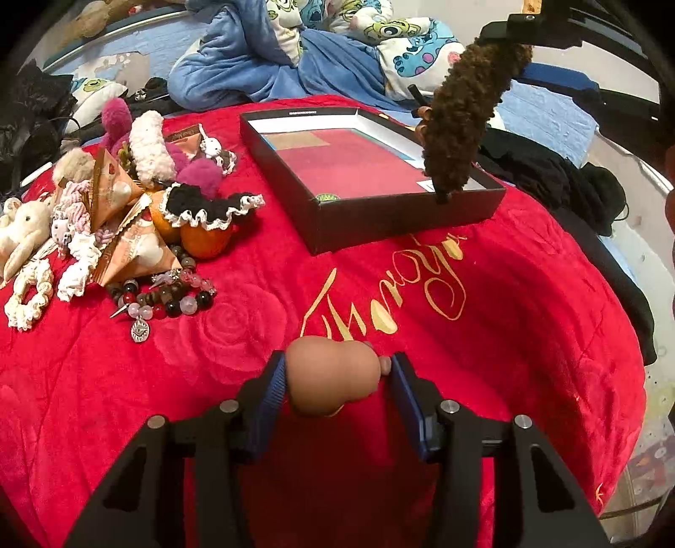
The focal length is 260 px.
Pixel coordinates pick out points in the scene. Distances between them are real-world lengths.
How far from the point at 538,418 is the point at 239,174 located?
1.089 ft

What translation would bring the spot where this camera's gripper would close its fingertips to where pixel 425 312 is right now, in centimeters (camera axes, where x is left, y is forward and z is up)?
(-5.1, 1.2, 2.1)

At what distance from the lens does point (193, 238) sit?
14.1cm

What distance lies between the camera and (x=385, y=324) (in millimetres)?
135

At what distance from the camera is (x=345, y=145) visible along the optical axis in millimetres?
312

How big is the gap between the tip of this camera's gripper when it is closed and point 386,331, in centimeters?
2.9

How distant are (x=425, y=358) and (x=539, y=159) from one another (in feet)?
1.67

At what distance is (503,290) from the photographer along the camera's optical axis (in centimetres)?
16.2

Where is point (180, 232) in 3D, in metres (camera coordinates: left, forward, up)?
(0.103, 0.143, 0.037)

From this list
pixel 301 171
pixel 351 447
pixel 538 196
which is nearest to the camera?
pixel 351 447

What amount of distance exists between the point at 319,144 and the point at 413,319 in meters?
0.28

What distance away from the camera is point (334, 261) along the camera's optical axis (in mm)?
164

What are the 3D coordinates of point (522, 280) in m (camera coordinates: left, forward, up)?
(-0.153, 0.174, 0.007)

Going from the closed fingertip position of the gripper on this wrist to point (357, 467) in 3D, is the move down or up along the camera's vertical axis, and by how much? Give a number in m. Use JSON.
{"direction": "down", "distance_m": 0.040}

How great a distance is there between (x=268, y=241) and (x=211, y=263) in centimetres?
4.3

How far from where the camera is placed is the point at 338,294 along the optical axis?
14.5 centimetres

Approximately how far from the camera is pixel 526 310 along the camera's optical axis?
15.1 cm

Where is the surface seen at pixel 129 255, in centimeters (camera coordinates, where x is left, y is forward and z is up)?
(12.0, 11.2, 1.9)

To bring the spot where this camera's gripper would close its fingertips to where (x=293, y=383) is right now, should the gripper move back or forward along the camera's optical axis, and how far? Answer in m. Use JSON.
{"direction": "back", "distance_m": 0.030}

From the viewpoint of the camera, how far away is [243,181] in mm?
235

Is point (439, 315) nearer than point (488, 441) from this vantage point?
No

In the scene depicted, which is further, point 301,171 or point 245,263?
point 301,171

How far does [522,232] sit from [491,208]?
55 millimetres

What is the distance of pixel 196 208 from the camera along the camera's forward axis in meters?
0.13

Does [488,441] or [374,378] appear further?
[374,378]

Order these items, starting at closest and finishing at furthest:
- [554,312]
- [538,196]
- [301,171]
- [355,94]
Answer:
[554,312], [301,171], [538,196], [355,94]

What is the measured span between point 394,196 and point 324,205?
0.05 metres
